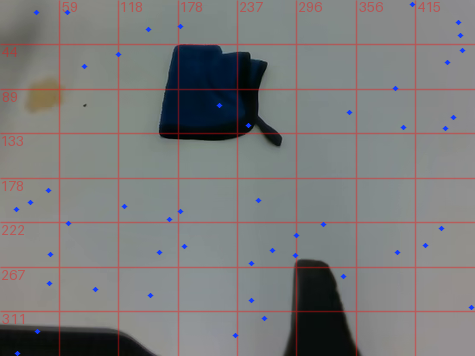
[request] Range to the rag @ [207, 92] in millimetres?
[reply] Approximately 577 mm.
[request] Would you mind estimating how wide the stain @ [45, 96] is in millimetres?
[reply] Approximately 46 mm.
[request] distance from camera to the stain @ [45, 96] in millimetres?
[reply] Approximately 599 mm.
